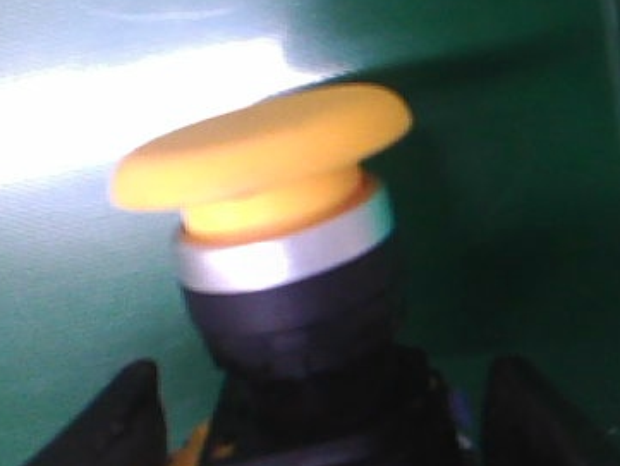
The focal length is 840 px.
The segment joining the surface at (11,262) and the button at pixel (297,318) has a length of 8.1 cm.
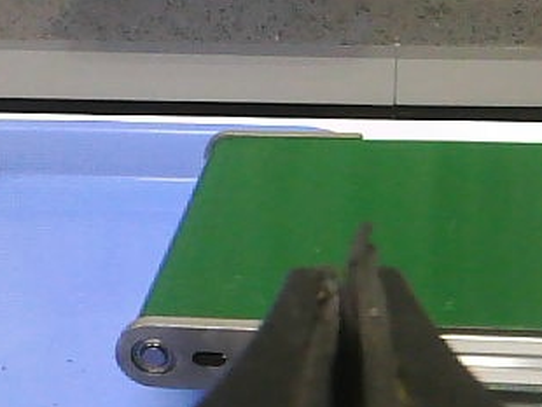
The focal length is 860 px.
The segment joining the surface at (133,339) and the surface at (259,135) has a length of 15.8 cm.
